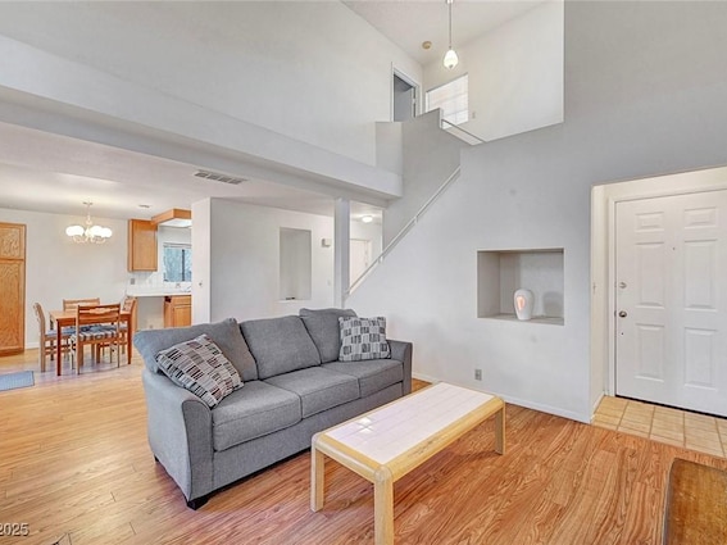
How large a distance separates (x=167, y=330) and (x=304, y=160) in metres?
2.50

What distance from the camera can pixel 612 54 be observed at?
2.97 meters

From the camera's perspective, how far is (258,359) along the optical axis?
9.42 feet

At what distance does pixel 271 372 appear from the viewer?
2862 mm

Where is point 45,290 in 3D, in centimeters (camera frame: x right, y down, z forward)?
(-563, 32, 631)

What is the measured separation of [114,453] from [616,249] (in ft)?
15.6

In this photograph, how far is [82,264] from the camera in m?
6.67

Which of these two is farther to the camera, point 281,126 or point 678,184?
point 281,126

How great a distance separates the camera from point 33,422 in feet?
10.2

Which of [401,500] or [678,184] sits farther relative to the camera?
[678,184]

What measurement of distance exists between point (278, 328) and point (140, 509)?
1.50 meters

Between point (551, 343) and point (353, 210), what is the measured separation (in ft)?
12.9

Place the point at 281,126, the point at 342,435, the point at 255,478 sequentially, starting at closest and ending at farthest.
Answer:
the point at 342,435 → the point at 255,478 → the point at 281,126

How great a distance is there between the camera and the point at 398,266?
15.0ft

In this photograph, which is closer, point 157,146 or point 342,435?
point 342,435

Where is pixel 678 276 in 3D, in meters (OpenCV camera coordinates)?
(2.93, 0.04, 3.25)

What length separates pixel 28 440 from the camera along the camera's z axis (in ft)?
9.09

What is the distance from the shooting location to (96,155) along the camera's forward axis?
3193mm

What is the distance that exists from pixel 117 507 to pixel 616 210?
4.69 meters

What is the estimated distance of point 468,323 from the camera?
3.86 metres

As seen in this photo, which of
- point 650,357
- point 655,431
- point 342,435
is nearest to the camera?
point 342,435

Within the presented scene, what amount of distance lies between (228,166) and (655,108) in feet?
12.7

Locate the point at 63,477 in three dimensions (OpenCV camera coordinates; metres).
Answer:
(-1.93, 1.32, 2.28)
